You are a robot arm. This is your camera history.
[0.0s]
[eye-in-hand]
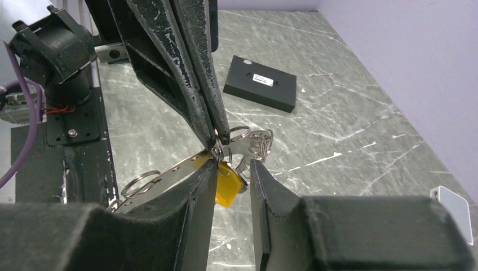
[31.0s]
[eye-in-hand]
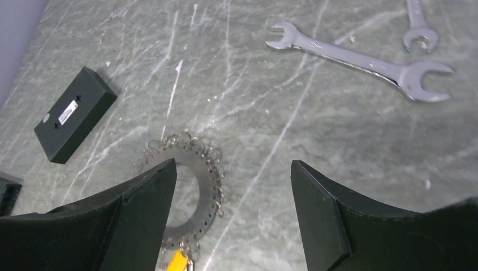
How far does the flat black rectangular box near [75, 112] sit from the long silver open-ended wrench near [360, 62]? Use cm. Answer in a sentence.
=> My estimate is 46.3 centimetres.
